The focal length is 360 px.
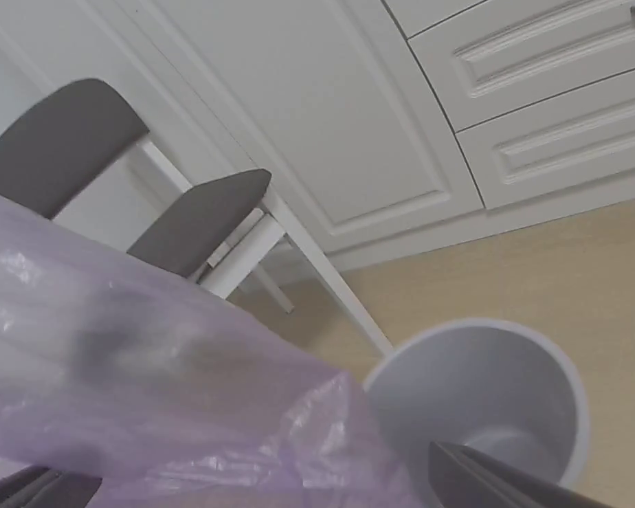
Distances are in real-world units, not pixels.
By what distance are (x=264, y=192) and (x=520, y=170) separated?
48.5cm

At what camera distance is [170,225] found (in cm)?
56.0

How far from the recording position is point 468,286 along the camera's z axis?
2.328 feet

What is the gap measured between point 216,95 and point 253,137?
0.381 ft

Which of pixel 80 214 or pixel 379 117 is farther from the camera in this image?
pixel 80 214

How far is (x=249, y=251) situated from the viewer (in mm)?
484

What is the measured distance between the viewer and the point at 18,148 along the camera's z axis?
21.51 inches

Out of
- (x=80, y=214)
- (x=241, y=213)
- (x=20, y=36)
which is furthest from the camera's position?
(x=80, y=214)

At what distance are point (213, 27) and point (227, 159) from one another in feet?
0.965

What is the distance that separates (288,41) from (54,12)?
21.83 inches

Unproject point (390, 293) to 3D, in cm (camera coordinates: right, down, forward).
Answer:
(17.0, 9.0, 82.0)

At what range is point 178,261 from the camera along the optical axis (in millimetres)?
410

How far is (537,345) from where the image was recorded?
30.6 centimetres

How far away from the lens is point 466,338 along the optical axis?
1.229 ft

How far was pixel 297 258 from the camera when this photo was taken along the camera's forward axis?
3.237 ft

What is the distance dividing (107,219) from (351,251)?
775 millimetres

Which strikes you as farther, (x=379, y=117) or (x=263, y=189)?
(x=379, y=117)

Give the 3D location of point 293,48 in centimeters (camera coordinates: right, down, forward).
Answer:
(-3.2, -35.8, 57.8)

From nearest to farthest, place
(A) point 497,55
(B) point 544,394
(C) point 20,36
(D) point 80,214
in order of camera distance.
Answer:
(B) point 544,394 < (A) point 497,55 < (C) point 20,36 < (D) point 80,214

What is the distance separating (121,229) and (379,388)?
3.311ft

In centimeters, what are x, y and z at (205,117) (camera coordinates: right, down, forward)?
(-23.5, -29.9, 71.9)

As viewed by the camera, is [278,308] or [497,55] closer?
[497,55]

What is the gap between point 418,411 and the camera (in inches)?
16.56
